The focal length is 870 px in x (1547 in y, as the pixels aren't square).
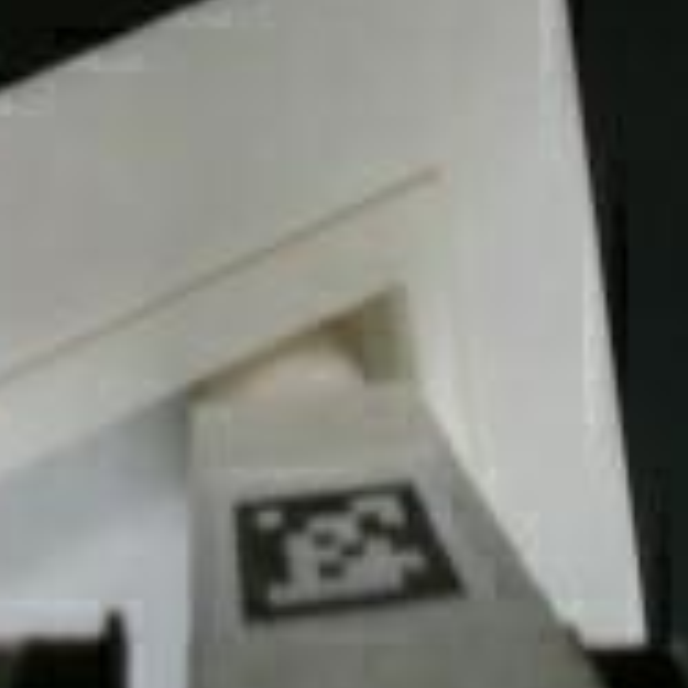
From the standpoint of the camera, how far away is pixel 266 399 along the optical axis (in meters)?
0.13

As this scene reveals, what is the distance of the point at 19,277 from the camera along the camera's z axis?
0.367 ft

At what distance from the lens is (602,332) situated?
0.12 metres

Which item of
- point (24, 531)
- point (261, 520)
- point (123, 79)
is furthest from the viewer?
point (24, 531)

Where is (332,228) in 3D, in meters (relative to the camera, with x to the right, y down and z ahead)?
(-0.001, -0.009, 0.118)

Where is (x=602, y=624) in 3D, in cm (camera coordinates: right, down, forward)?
(3.7, 2.2, 13.0)

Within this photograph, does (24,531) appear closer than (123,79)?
No

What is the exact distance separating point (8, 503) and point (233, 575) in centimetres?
7.7

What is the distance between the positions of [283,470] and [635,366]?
0.281 feet

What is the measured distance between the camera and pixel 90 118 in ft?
0.36

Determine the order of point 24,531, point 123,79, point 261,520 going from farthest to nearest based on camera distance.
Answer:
point 24,531
point 123,79
point 261,520

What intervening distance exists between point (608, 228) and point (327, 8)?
0.209ft

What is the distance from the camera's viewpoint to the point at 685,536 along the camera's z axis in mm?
163

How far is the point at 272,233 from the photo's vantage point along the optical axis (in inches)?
4.60

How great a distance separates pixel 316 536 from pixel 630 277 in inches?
3.58

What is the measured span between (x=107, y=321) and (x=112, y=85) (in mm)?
18

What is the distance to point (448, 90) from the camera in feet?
0.39

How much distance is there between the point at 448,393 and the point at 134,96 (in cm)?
4.9

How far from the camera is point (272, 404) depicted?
4.93 inches

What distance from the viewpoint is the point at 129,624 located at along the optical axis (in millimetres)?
147

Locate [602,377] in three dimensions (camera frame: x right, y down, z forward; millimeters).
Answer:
(36, 2, 126)

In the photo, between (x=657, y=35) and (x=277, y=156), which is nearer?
(x=277, y=156)

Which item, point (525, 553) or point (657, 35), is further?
point (657, 35)
